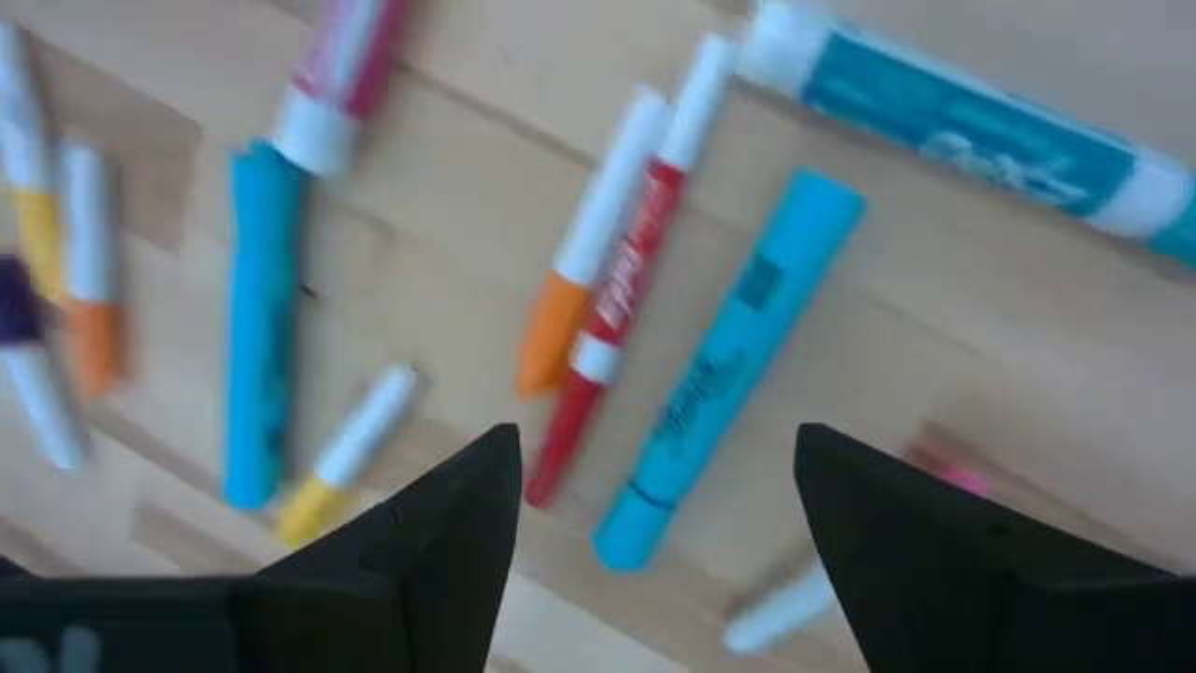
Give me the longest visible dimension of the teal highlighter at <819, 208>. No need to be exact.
Around 12 centimeters
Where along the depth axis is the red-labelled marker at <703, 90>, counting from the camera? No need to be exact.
Around 14 centimeters
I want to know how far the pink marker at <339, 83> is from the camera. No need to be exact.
Around 15 centimeters
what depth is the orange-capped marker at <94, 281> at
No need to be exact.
Around 20 centimeters
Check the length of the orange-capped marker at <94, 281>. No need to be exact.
Around 9 centimeters
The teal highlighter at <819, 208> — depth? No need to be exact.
Around 13 centimeters
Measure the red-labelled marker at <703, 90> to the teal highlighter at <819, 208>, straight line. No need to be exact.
Around 4 centimeters
